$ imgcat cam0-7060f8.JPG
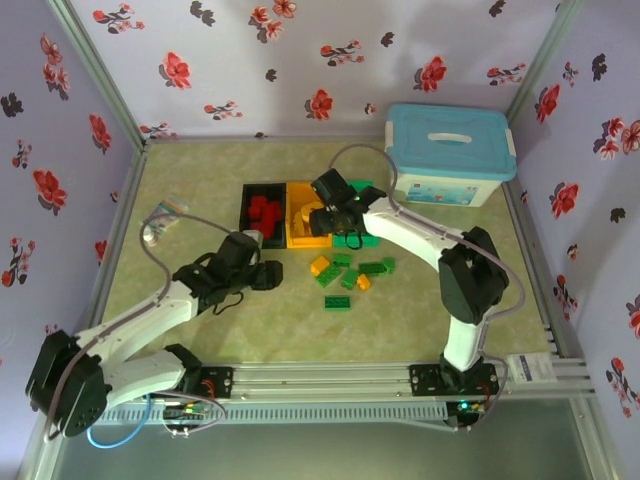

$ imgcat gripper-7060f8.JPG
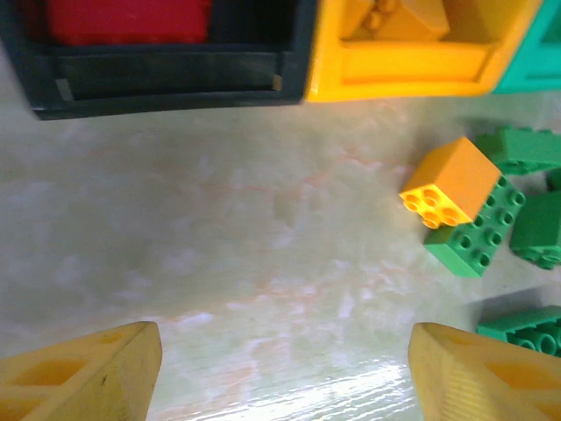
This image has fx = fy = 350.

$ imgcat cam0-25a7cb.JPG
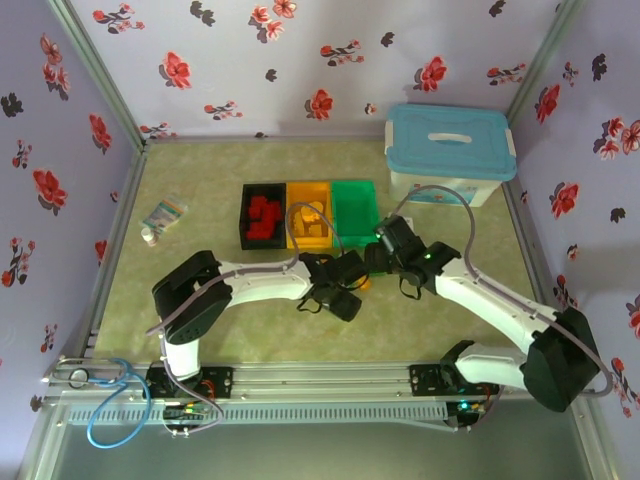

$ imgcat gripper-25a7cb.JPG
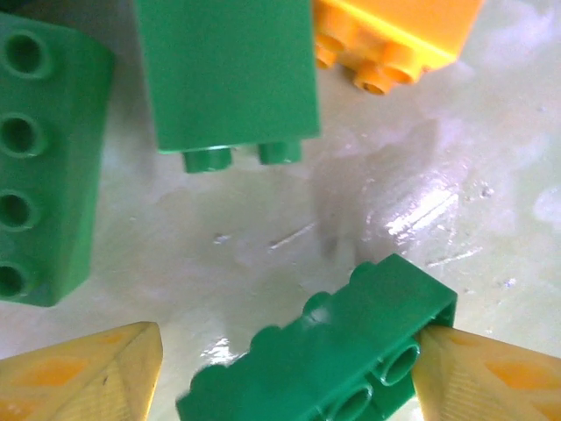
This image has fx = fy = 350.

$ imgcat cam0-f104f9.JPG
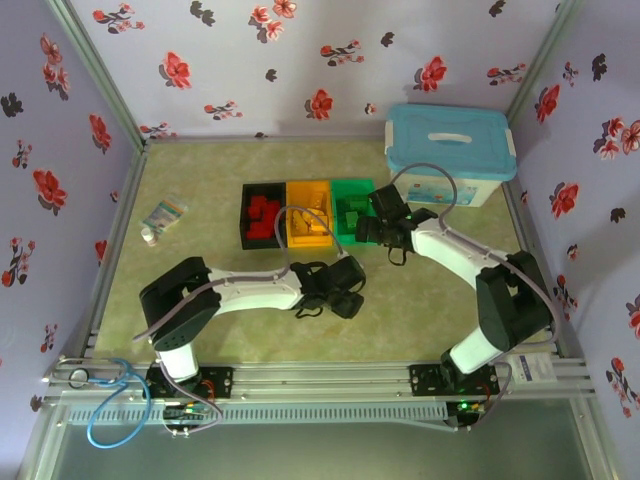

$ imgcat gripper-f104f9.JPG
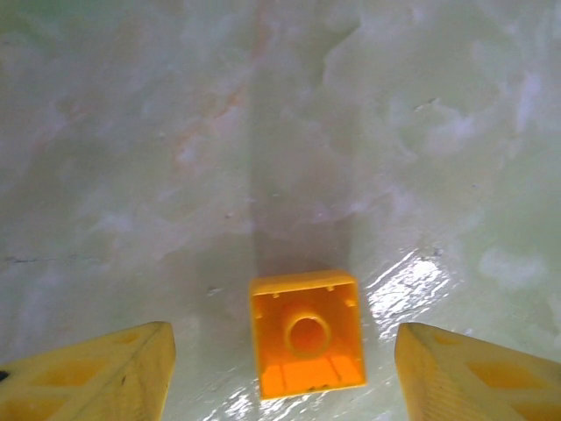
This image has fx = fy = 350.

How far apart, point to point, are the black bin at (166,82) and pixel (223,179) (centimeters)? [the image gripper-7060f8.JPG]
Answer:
As the crow flies, the black bin at (166,82) to pixel (223,179) is 6 cm.
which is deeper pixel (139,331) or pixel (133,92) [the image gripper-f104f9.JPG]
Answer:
Comparing pixel (133,92) and pixel (139,331), the more distant object is pixel (133,92).
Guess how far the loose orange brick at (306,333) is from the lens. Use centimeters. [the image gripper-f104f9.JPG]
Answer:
The distance from the camera to the loose orange brick at (306,333) comes out to 10 cm.
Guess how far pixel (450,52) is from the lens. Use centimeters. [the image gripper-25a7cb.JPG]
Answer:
Looking through the camera, pixel (450,52) is about 7 cm away.
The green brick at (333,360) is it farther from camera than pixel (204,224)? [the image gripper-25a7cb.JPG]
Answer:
No.
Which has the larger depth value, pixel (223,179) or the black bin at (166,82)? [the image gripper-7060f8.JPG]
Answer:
Ranking pixel (223,179) and the black bin at (166,82) by depth, the farther comes out as pixel (223,179).
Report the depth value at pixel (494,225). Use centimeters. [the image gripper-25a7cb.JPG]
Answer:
The z-distance from the camera to pixel (494,225) is 11 cm.
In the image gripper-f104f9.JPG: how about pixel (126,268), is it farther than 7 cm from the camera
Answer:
Yes.
